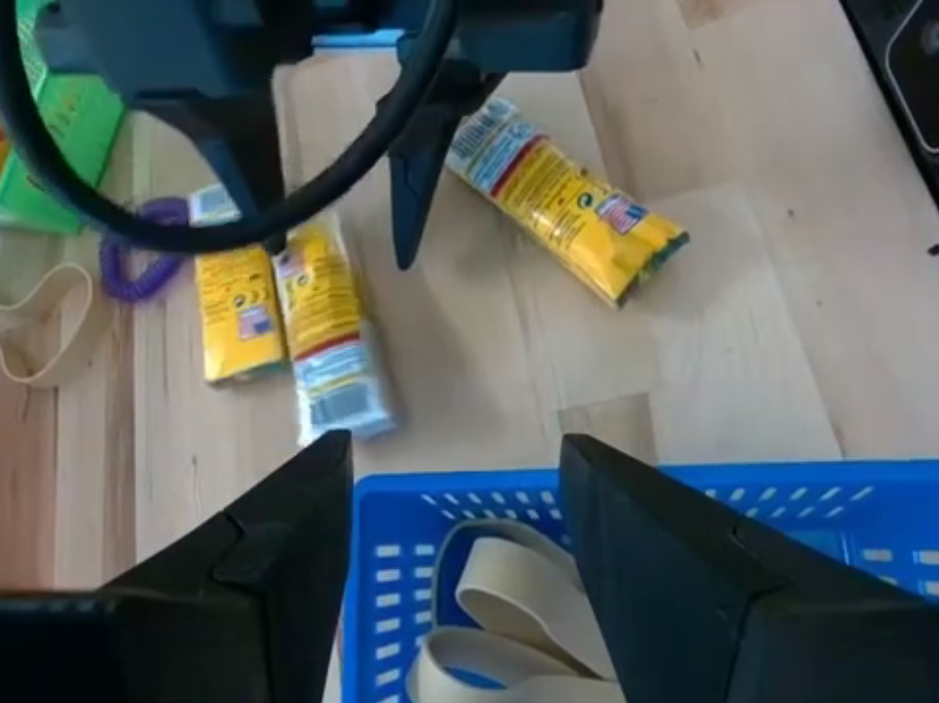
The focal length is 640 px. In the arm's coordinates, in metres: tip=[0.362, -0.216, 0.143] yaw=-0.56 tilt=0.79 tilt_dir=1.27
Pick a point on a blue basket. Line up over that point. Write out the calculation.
Blue basket: pixel (824, 486)
Going straight down, the gripper lands at: (502, 532)
Error right in the image: about 0.079 m
Error up in the image: about 0.006 m
Image right, in the arm's axes = (cos(yaw), sin(yaw)) = (cos(-0.56), sin(-0.56)) = (0.847, -0.531)
Image up, in the arm's axes = (-sin(yaw), cos(yaw)) = (0.531, 0.847)
Move = error right * image right + error up * image up = 0.079 * (0.847, -0.531) + 0.006 * (0.531, 0.847) = (0.070, -0.037) m
Goal = tip + move = (0.362, -0.216) + (0.070, -0.037) = (0.432, -0.253) m
Distance to move = sqrt(0.070^2 + (-0.037)^2) = 0.079 m
Lined up already (within 0.02 m)? 0.079 >= 0.02, so no
